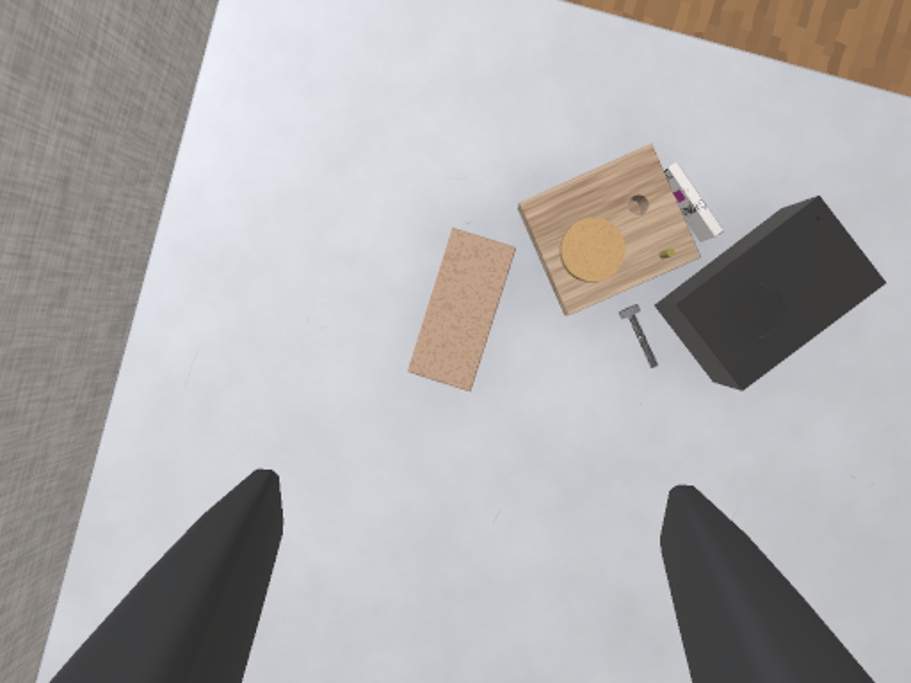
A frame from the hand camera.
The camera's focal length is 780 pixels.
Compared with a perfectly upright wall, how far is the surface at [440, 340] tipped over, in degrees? 90 deg.
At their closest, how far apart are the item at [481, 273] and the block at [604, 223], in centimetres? 1.4 centimetres.
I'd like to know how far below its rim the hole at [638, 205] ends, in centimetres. 2.5 centimetres.
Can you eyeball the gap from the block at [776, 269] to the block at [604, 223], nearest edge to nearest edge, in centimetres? 1.0 centimetres.
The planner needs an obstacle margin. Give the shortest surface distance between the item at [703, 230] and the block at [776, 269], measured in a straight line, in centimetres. 1.5 centimetres.
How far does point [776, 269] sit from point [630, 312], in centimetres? 9.5 centimetres.
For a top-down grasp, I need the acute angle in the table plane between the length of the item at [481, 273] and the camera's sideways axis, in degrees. 73 deg.
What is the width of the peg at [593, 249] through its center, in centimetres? 4.0 centimetres.
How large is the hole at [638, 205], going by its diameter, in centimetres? 1.3 centimetres.
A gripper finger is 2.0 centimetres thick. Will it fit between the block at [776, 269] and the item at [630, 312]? Nope.
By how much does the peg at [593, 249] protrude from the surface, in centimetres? 1.3 centimetres.
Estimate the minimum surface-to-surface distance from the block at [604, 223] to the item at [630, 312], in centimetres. 1.3 centimetres.
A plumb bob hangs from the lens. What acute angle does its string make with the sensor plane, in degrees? 87 deg.
